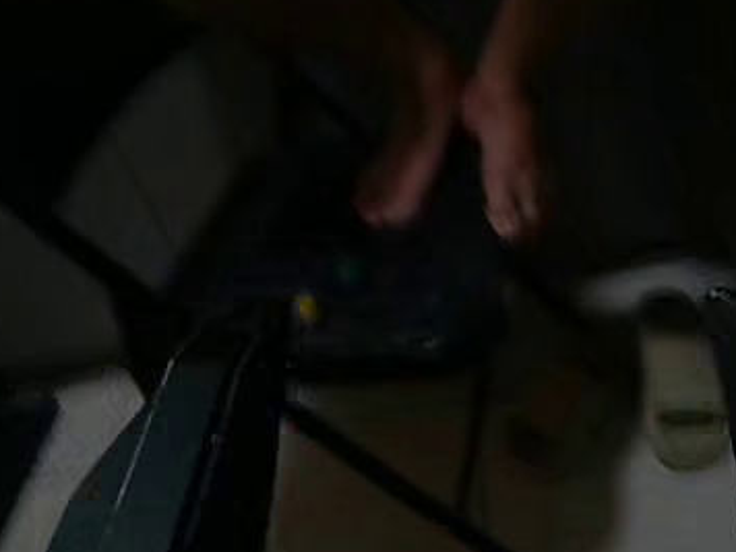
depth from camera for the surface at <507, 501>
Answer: 98.8 cm
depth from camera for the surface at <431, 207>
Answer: 84.8 cm
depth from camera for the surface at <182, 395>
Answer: 8.7 cm
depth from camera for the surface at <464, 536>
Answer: 83.2 cm
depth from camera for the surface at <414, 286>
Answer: 78.0 cm
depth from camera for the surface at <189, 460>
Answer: 7.9 cm
